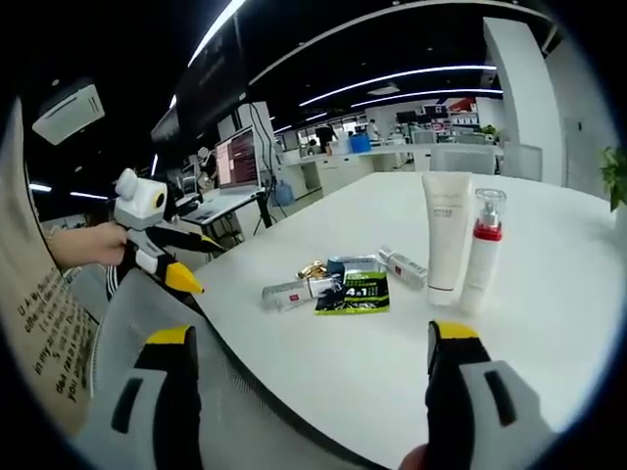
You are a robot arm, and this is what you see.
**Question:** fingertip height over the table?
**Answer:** I'd estimate 13.3 cm.

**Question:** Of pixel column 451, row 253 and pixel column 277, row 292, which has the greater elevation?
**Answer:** Pixel column 451, row 253 is higher.

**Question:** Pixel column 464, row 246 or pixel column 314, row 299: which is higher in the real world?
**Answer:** Pixel column 464, row 246 is higher.

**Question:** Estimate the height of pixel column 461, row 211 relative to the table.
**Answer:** It's 14.4 cm up.

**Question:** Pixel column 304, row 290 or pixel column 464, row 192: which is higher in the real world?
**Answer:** Pixel column 464, row 192 is higher.

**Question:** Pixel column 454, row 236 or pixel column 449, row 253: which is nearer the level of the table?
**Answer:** Pixel column 449, row 253 is lower.

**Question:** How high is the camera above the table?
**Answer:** The camera is at 23.6 cm.

